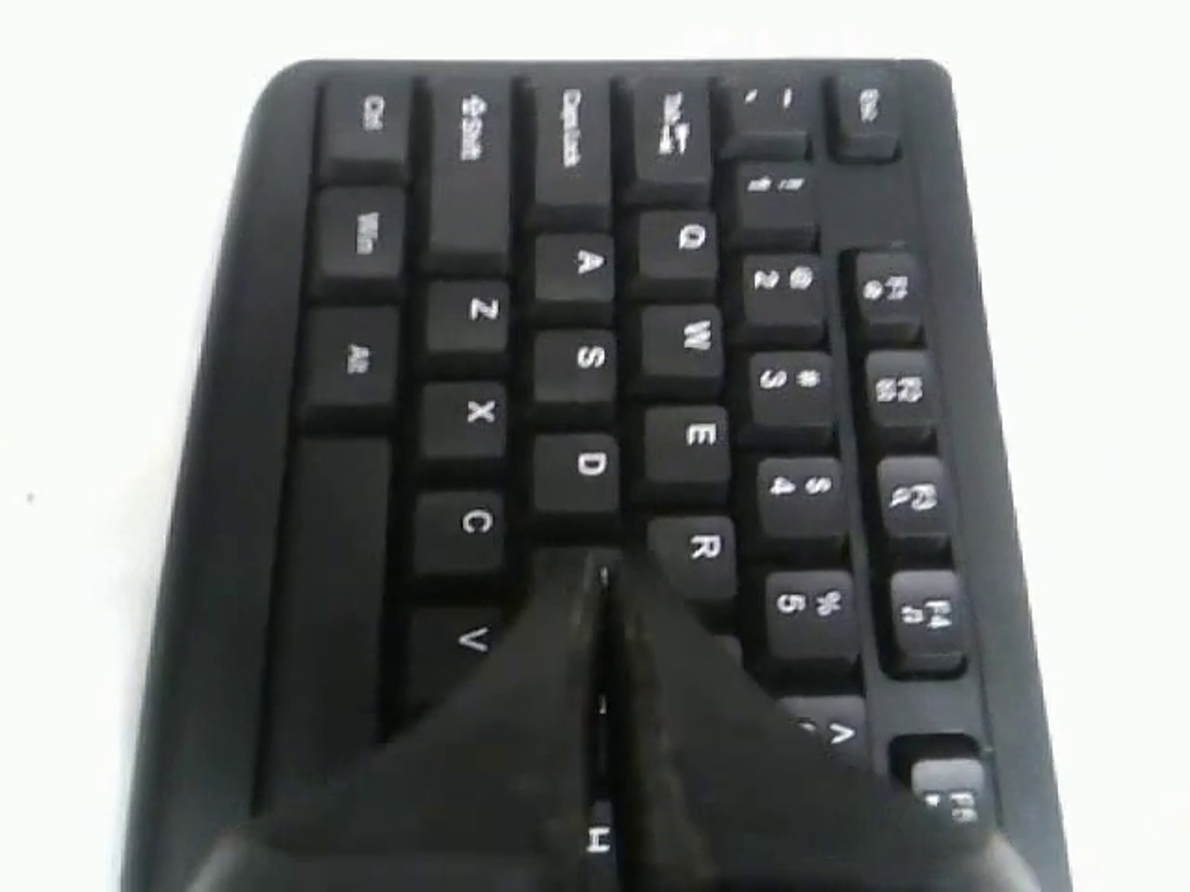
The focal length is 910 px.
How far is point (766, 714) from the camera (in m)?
0.077
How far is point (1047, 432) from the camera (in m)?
0.183
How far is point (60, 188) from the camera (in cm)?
18.7
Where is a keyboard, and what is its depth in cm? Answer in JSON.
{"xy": [540, 307], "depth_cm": 16.5}
